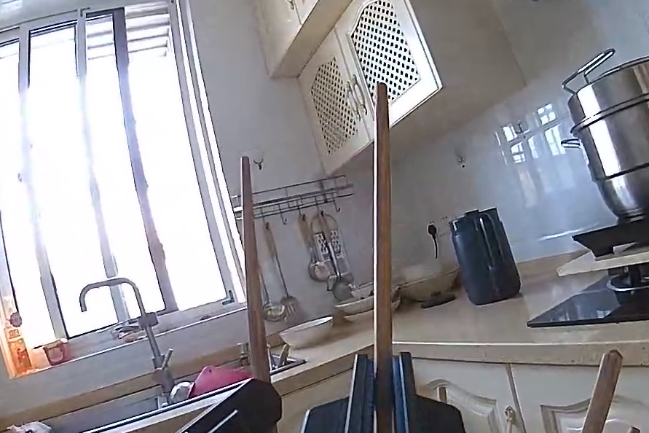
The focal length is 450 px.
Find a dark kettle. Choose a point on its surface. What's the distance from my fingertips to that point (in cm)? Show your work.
Where the fingertips would meet: at (385, 378), depth ≈ 12.9 cm
Dark kettle: at (487, 265), depth ≈ 108.6 cm
Forward = object depth - fingertip depth = 108.6 - 12.9 = 95.7 cm
Right of the fingertips ≈ 25.9 cm
Down from the fingertips ≈ -1.0 cm
Straight-line distance = √(forward² + right² + down²) = √(95.7² + 25.9² + (-1.0)²) = 99.1 cm
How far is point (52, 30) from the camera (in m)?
1.32
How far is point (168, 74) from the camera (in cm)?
156.9
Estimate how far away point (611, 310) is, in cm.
63.5
